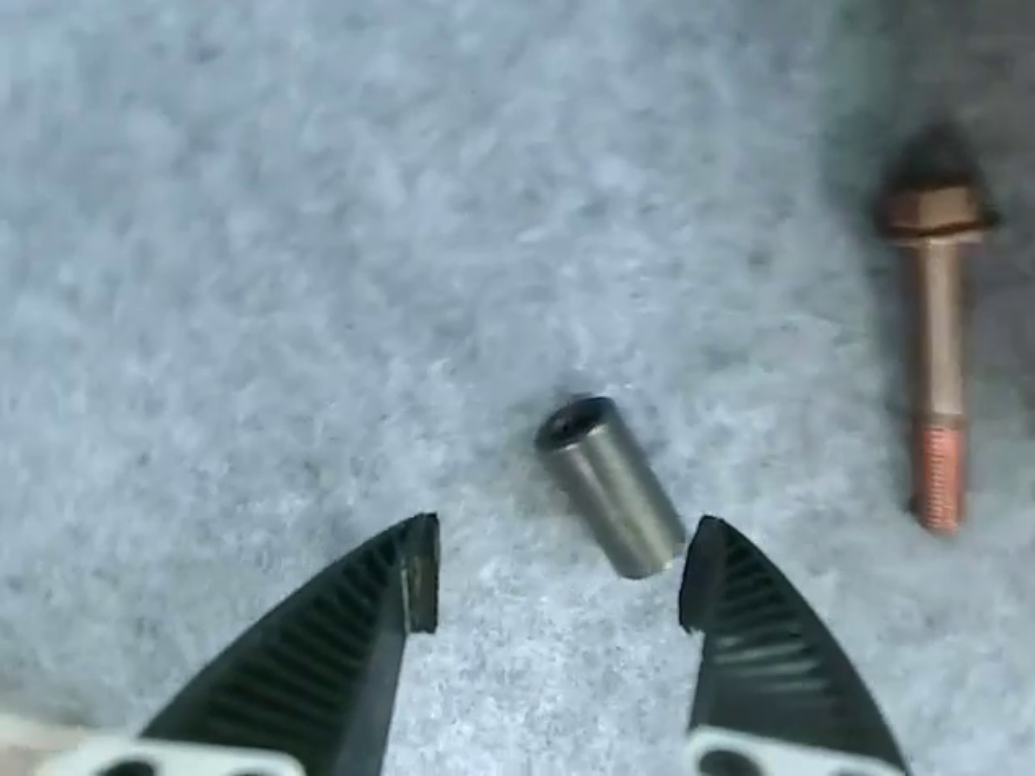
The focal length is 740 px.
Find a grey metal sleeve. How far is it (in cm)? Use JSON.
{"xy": [610, 487], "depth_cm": 14.7}
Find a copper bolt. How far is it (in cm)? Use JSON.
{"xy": [930, 322], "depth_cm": 15.4}
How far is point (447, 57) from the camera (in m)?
0.128
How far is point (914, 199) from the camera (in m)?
0.141
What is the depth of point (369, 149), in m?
0.131
